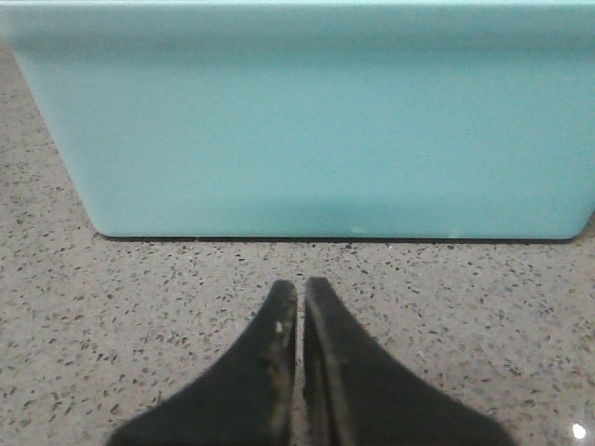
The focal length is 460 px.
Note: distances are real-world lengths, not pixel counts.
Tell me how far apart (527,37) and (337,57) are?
0.201ft

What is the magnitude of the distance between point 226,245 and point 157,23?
10.0 centimetres

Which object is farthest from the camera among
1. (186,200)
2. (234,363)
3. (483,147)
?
(186,200)

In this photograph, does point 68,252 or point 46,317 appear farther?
point 68,252

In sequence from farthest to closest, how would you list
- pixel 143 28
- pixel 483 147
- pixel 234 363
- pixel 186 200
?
pixel 186 200 → pixel 483 147 → pixel 143 28 → pixel 234 363

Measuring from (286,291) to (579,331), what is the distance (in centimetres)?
13.1

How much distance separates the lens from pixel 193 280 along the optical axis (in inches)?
7.71

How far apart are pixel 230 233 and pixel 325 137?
6.5cm

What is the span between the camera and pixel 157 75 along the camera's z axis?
0.522 feet

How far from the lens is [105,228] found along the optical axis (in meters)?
0.208

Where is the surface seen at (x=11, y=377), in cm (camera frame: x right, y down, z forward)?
(-9.8, 5.3, 16.1)

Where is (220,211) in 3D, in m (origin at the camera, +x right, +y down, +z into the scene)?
(-0.033, -0.005, 0.199)

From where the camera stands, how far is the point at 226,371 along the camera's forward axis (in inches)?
2.83

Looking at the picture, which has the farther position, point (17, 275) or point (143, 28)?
point (17, 275)

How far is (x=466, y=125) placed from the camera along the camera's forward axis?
0.168 meters

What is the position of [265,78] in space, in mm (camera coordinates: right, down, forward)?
(-11, -50, 159)

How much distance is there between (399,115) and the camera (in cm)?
16.6

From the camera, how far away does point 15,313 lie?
183 millimetres

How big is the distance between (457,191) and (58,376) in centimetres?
16.4

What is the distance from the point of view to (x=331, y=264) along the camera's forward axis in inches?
7.95

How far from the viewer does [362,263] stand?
0.664ft

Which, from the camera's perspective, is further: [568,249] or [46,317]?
[568,249]

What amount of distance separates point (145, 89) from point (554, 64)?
0.141 metres
